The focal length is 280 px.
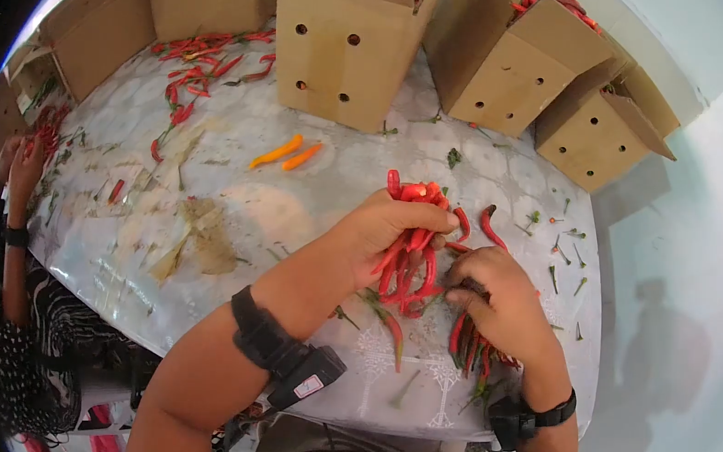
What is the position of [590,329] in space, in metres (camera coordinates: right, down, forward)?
(0.348, 0.152, 0.305)

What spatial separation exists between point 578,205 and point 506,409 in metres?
0.393

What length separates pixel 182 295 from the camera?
0.803 ft

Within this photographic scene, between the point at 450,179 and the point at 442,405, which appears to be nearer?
the point at 442,405

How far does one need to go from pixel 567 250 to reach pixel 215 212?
0.486 m

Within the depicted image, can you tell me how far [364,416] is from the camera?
0.228 metres

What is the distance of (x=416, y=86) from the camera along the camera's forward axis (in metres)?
0.434

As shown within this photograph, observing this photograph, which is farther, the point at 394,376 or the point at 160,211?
the point at 160,211

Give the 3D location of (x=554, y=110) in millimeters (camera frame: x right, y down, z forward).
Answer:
(302, -196, 351)

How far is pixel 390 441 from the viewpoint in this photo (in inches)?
13.00

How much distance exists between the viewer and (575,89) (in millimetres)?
297

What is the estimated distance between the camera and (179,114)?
31.6 centimetres

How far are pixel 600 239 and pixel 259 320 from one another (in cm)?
94.7

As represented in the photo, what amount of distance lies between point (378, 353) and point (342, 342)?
37 millimetres

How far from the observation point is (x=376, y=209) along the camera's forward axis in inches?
8.35

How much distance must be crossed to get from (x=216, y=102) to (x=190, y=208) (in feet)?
0.586

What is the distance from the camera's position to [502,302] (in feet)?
0.721

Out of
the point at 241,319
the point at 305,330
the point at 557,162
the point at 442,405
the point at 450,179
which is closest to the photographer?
the point at 241,319

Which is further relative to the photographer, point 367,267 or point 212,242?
point 212,242

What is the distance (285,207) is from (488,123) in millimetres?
344

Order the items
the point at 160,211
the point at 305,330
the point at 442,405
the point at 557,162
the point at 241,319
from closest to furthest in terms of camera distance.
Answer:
the point at 241,319
the point at 305,330
the point at 442,405
the point at 160,211
the point at 557,162

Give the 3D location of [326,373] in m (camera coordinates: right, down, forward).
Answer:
(-0.030, 0.115, 0.201)

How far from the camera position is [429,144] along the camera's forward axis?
38.2 centimetres
